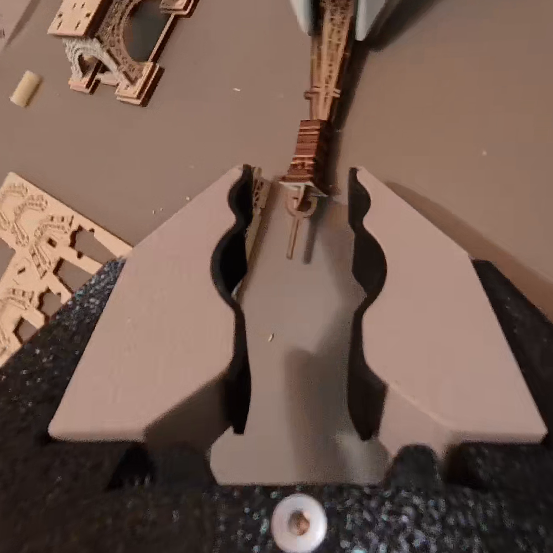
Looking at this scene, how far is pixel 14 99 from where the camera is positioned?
31.7 centimetres

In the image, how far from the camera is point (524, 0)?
0.14 metres

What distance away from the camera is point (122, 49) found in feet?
0.77

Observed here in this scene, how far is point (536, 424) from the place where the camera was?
6.6 centimetres

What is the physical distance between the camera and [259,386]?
6.61 inches

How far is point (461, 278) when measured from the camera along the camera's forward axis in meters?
0.09

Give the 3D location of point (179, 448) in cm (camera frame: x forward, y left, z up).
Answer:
(6.4, 1.3, -2.2)

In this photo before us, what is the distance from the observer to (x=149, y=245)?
10.1cm

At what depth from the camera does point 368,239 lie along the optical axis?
0.10 m

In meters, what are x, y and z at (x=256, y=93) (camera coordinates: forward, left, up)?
(0.200, 0.010, 0.088)

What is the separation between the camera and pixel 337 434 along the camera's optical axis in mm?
149

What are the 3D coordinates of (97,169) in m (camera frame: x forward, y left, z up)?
(0.256, 0.103, 0.065)
